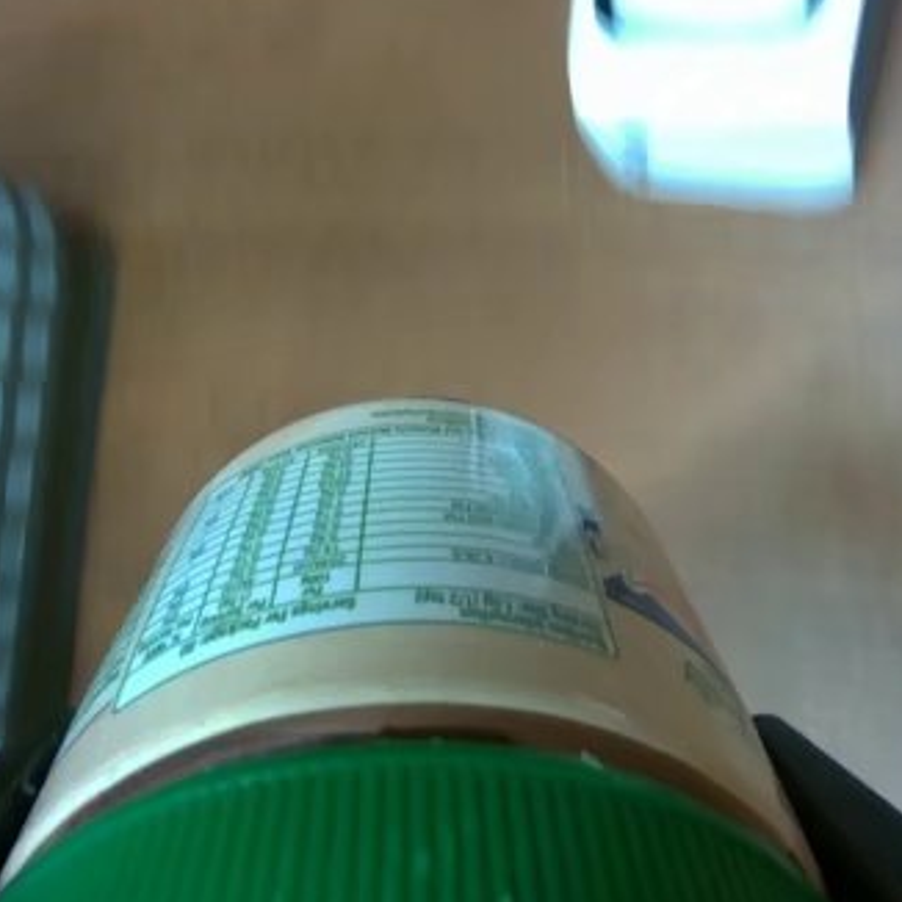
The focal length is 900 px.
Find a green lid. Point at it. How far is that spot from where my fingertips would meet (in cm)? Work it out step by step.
Where the fingertips would meet: pixel (438, 763), depth ~ 9.5 cm
Green lid: pixel (383, 836), depth ~ 5.5 cm
Forward = object depth - fingertip depth = 5.5 - 9.5 = -4.0 cm
Right of the fingertips ~ -0.3 cm
Down from the fingertips ~ -1.0 cm
Total distance = sqrt(forward**2 + right**2 + down**2) = sqrt((-4.0)**2 + (-0.3)**2 + (-1.0)**2) = 4.1 cm
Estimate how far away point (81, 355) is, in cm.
50.2
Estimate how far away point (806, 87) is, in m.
0.264
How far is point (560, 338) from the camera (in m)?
0.349
